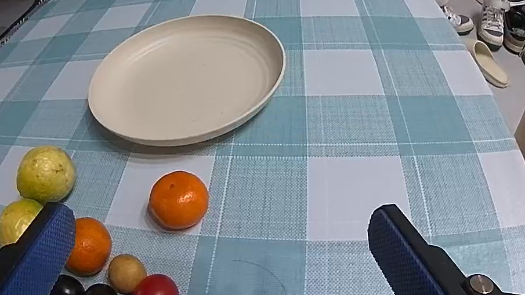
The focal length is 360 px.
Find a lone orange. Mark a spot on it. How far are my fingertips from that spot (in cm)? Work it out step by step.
Where the fingertips would meet: at (225, 209), depth ~ 12.9 cm
Lone orange: at (178, 199), depth ~ 22.8 cm
Forward = object depth - fingertip depth = 22.8 - 12.9 = 9.9 cm
Right of the fingertips ~ -3.0 cm
Down from the fingertips ~ 2.1 cm
Total distance = sqrt(forward**2 + right**2 + down**2) = sqrt(9.9**2 + (-3.0)**2 + 2.1**2) = 10.6 cm
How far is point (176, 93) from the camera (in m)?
0.34
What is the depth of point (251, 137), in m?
0.29
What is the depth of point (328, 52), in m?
0.36
